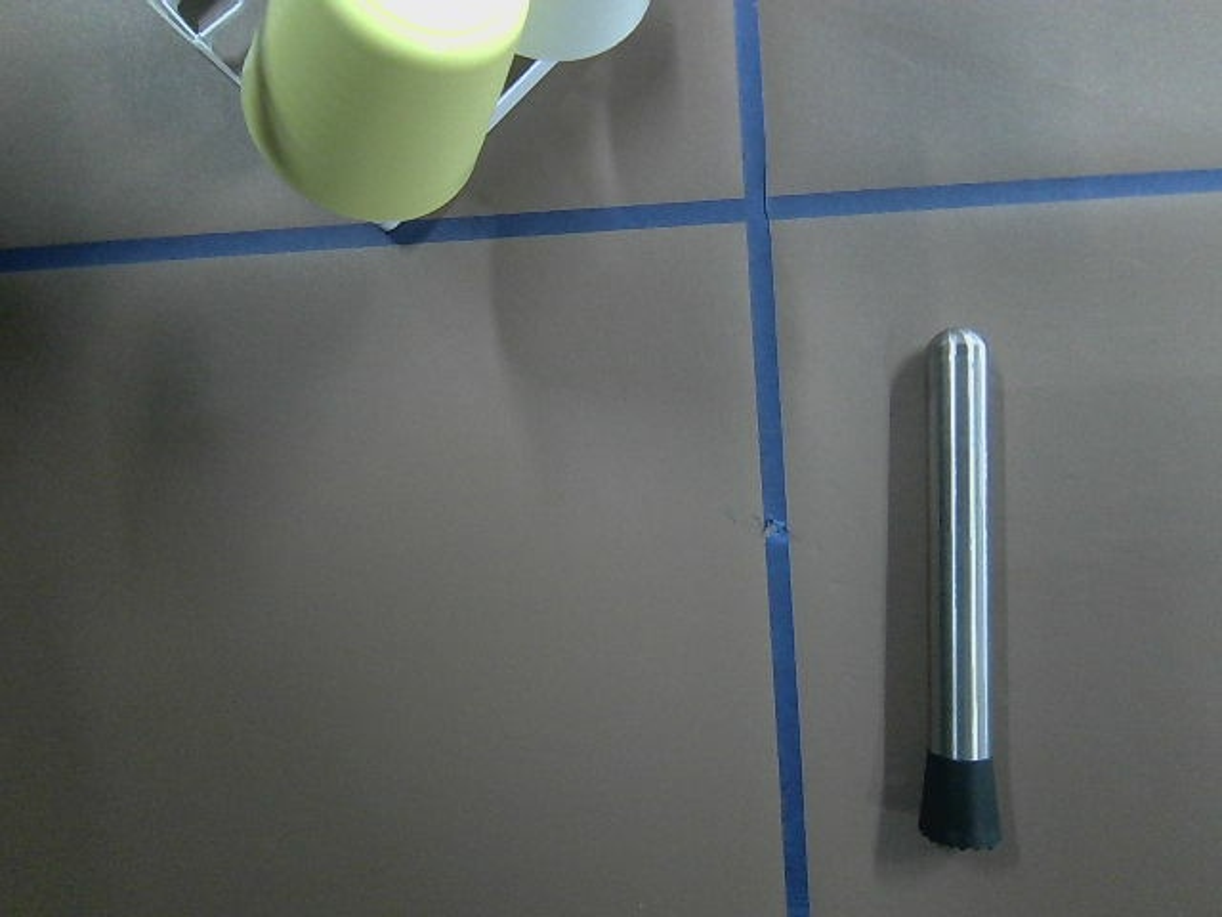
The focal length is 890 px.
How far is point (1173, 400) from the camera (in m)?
0.369
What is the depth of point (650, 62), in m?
0.366
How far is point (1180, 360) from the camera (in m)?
0.369
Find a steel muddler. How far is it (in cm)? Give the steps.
Location: (955, 572)
Edges: (959, 331), (959, 849)
Size in pixels = 849 - 331 = 518 px
Physical size ≈ 21.4 cm
Distance = focal length * physical size / size in pixels = 890 * 21.4 / 518 = 36.8 cm
